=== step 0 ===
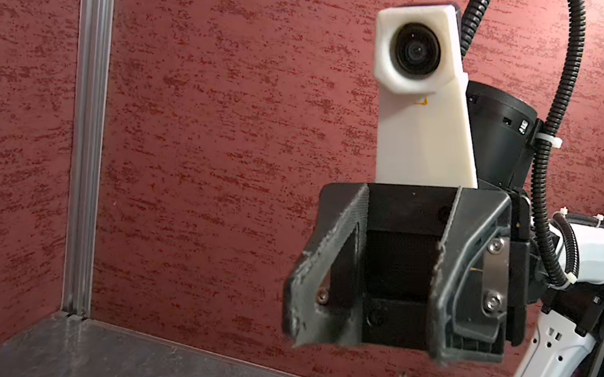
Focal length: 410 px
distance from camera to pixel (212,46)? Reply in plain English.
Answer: Pixel (212,46) has a depth from the camera of 0.791 m.
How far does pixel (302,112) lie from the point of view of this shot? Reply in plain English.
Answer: Judging by eye, pixel (302,112) is 0.764 m from the camera.
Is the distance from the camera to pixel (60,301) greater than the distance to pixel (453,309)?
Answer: Yes.
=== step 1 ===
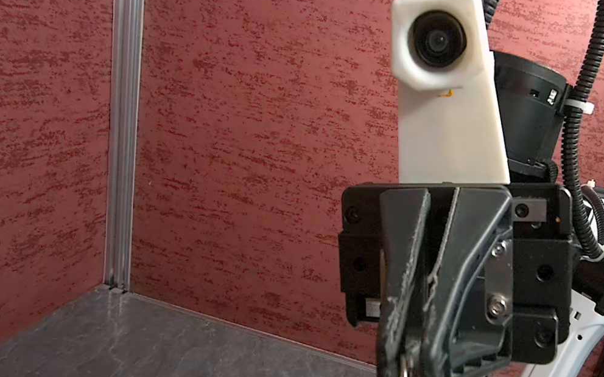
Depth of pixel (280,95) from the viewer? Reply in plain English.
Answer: The distance from the camera to pixel (280,95) is 0.793 m.
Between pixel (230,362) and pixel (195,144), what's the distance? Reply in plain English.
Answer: Taking depth into account, pixel (230,362) and pixel (195,144) are 0.388 m apart.
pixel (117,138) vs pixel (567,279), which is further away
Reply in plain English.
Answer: Comparing pixel (567,279) and pixel (117,138), the more distant object is pixel (117,138).
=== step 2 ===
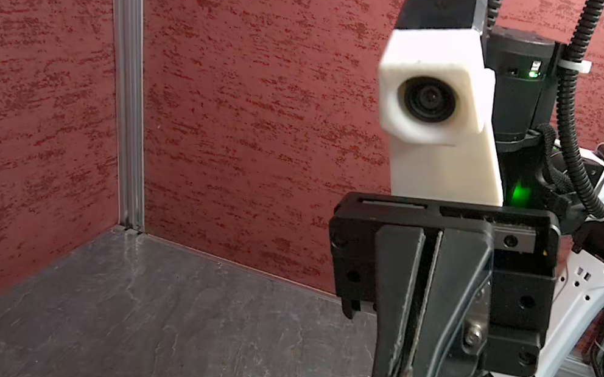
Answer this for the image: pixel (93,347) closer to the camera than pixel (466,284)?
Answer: No.
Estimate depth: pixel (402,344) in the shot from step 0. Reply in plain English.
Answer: The estimated depth of pixel (402,344) in the shot from step 0 from the camera is 0.178 m.
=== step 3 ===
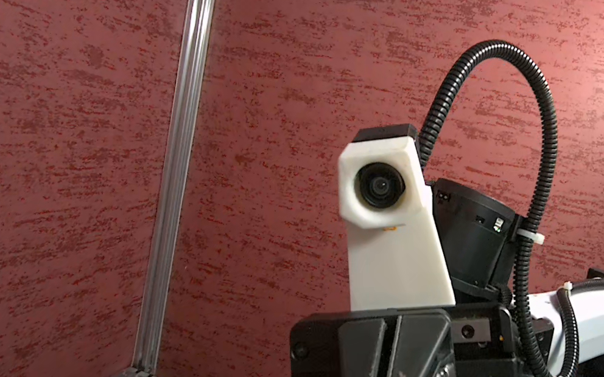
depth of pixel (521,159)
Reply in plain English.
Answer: Measured from the camera, pixel (521,159) is 0.669 m away.
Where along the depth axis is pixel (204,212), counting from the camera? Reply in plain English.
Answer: Pixel (204,212) appears at a camera distance of 0.950 m.
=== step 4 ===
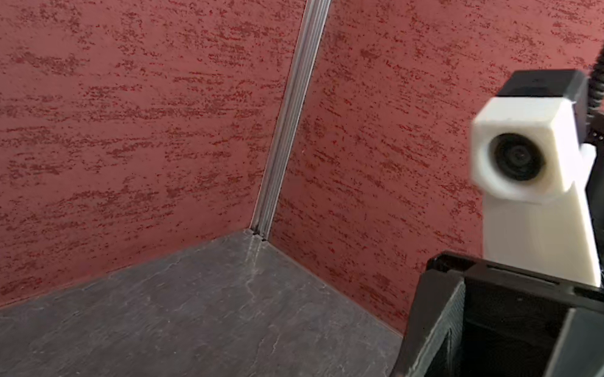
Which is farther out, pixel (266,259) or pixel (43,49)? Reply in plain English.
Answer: Between pixel (266,259) and pixel (43,49), the object deeper in the scene is pixel (266,259).
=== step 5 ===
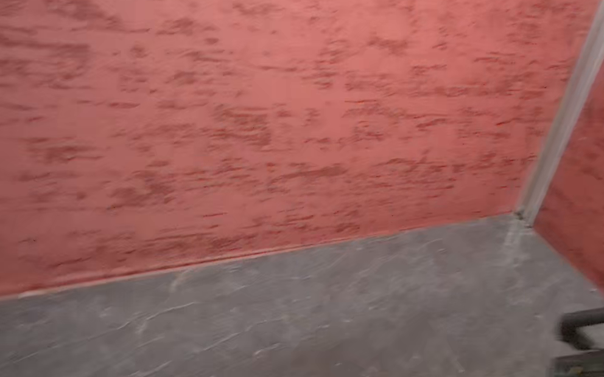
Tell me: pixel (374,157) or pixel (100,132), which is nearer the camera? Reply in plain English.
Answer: Out of pixel (374,157) and pixel (100,132), closest to the camera is pixel (100,132).
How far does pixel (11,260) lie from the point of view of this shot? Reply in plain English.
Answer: The camera's distance to pixel (11,260) comes out to 0.594 m.
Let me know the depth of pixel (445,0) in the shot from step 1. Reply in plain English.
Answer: In camera coordinates, pixel (445,0) in the shot from step 1 has a depth of 0.135 m.
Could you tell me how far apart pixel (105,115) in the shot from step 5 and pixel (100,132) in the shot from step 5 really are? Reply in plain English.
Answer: A straight line from pixel (105,115) in the shot from step 5 to pixel (100,132) in the shot from step 5 would be 0.021 m long.
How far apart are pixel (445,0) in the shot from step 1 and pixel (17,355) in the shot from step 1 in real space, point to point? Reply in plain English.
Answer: Pixel (445,0) in the shot from step 1 and pixel (17,355) in the shot from step 1 sit about 0.836 m from each other.
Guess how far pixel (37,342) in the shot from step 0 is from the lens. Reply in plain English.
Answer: Pixel (37,342) in the shot from step 0 has a depth from the camera of 0.831 m.
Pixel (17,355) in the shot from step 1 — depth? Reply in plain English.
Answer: Pixel (17,355) in the shot from step 1 lies at roughly 0.758 m from the camera.
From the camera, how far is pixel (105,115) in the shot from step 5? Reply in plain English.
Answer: The z-distance from the camera to pixel (105,115) in the shot from step 5 is 0.531 m.
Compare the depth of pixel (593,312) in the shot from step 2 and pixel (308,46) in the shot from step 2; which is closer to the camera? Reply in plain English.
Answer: Between pixel (593,312) in the shot from step 2 and pixel (308,46) in the shot from step 2, the one closer to the camera is pixel (593,312) in the shot from step 2.
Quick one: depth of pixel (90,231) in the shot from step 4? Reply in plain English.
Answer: Pixel (90,231) in the shot from step 4 appears at a camera distance of 0.743 m.
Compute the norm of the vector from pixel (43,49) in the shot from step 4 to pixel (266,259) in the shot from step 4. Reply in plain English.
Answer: The distance separating pixel (43,49) in the shot from step 4 and pixel (266,259) in the shot from step 4 is roughly 0.505 m.
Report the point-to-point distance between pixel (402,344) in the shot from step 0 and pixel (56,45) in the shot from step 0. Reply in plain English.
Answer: Taking depth into account, pixel (402,344) in the shot from step 0 and pixel (56,45) in the shot from step 0 are 0.801 m apart.
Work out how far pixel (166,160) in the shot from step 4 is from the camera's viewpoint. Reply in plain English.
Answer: The depth of pixel (166,160) in the shot from step 4 is 0.789 m.
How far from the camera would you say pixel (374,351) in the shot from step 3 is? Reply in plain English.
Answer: The camera depth at pixel (374,351) in the shot from step 3 is 0.153 m.
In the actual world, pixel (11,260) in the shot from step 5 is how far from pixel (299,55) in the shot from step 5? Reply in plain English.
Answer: A straight line from pixel (11,260) in the shot from step 5 to pixel (299,55) in the shot from step 5 would be 0.417 m long.
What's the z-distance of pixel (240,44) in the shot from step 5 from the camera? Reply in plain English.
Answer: The camera sees pixel (240,44) in the shot from step 5 at a depth of 0.526 m.
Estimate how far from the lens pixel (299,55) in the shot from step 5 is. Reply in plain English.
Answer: Measured from the camera, pixel (299,55) in the shot from step 5 is 0.551 m away.
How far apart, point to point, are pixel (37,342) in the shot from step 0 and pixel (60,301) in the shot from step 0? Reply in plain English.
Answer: Measured in 3D, the distance from pixel (37,342) in the shot from step 0 to pixel (60,301) in the shot from step 0 is 0.127 m.
